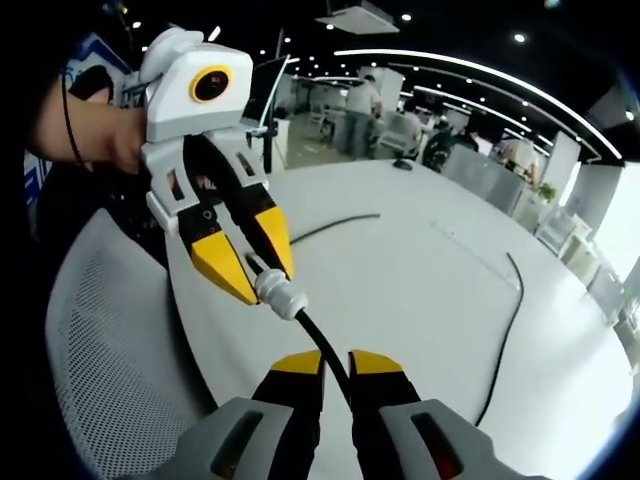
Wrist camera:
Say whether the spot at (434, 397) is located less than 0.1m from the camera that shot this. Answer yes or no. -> No.
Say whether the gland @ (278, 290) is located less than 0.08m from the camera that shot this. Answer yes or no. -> No.
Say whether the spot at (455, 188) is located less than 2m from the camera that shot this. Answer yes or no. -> Yes.
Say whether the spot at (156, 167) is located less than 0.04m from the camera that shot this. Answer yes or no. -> No.
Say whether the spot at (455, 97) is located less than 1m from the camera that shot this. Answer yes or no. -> No.
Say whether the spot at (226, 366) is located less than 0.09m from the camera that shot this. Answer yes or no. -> No.
